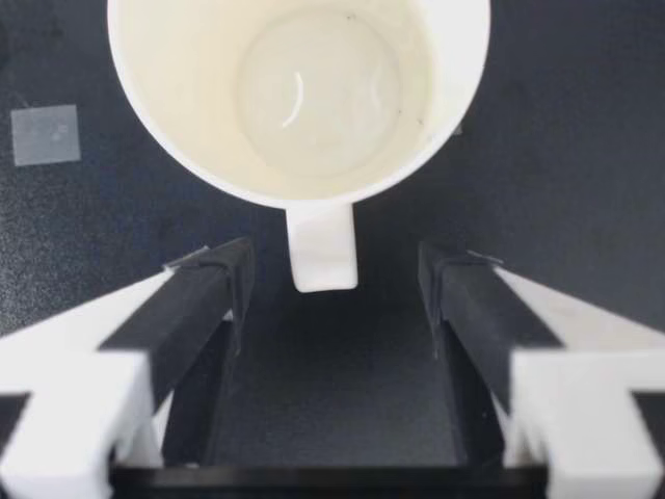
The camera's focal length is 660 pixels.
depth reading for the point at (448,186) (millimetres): 222
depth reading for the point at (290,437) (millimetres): 227
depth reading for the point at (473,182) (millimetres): 222
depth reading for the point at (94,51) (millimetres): 222
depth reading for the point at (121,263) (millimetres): 225
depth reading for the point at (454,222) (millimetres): 223
